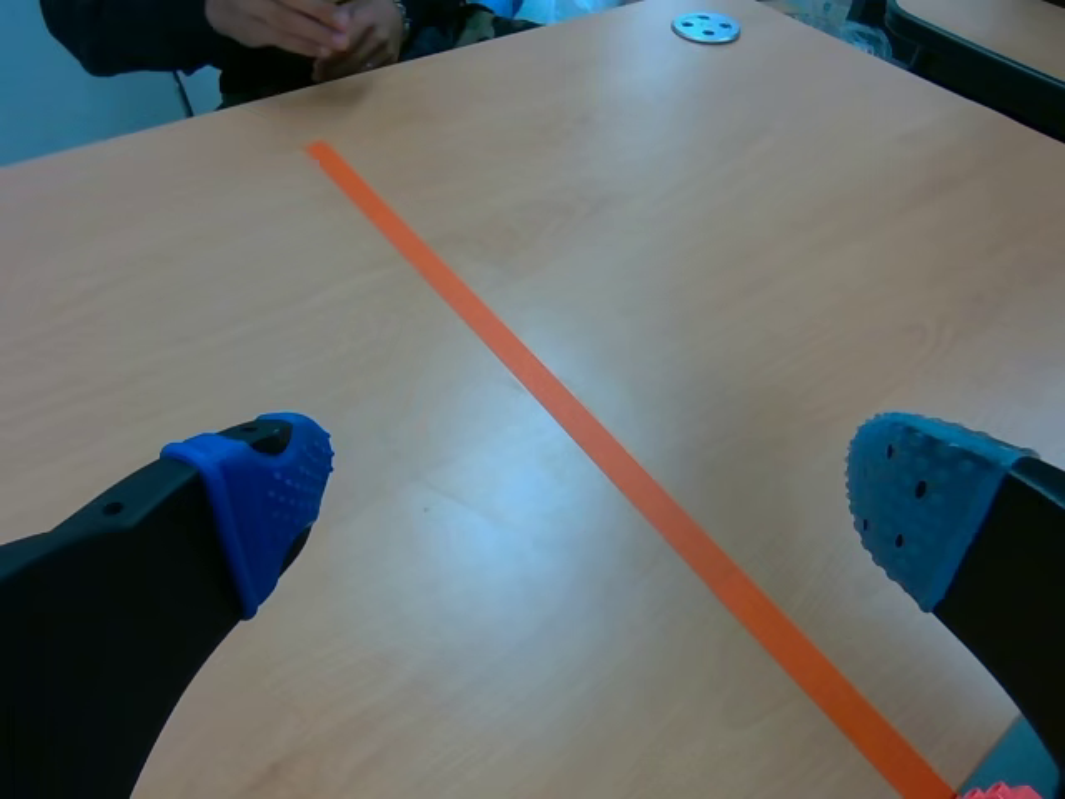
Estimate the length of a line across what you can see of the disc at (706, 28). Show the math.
Actual span ≈ 7.4 cm
Edge pixels: (671, 28), (739, 28)
Apparent span = 739 - 671 = 68 px
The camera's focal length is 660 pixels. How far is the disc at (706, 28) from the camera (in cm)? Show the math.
Distance from the camera = focal length · actual span / apparent span = 660 · 7.4 / 68 = 71.8 cm
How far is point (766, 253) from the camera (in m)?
0.471
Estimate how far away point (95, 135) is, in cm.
93.6
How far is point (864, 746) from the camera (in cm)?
28.0
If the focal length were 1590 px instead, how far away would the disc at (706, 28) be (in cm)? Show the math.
Distance from the camera = focal length · actual span / apparent span = 1590 · 7.4 / 68 = 173.0 cm
